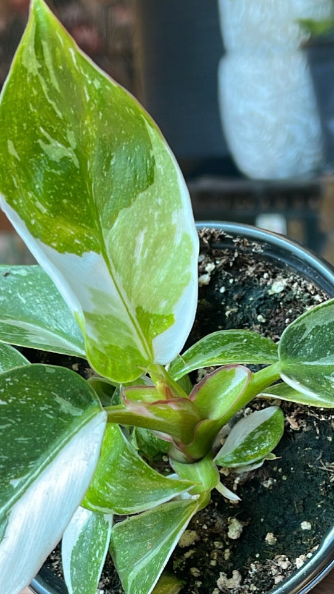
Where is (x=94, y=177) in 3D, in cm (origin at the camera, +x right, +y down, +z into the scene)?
(-2, -3, 30)

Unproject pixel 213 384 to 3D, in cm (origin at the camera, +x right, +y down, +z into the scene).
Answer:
(2, 3, 35)

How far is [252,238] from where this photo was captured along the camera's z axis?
1.45 ft

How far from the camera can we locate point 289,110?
2.49ft

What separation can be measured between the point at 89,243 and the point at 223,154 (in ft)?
1.86

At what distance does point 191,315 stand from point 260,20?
47 centimetres

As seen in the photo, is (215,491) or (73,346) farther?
(215,491)

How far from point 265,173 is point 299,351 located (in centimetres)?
49

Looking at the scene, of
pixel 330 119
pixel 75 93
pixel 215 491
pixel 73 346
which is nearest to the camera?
pixel 75 93

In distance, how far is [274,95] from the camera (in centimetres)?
75

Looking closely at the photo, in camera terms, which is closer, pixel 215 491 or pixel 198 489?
pixel 198 489

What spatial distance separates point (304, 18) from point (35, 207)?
49cm

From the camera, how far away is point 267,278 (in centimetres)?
43

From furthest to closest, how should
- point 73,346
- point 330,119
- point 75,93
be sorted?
1. point 330,119
2. point 73,346
3. point 75,93

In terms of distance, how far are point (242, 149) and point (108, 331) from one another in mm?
493

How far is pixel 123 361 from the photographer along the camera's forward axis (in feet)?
1.04

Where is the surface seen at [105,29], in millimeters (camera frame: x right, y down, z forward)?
(-188, -808, 3221)

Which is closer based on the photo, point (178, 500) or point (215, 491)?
point (178, 500)

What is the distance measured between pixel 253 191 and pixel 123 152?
21.5 inches

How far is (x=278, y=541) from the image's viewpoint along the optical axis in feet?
1.26

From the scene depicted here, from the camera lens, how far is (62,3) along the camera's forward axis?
3.16 metres

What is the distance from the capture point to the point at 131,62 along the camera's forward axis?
3.21 m

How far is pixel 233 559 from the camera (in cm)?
39
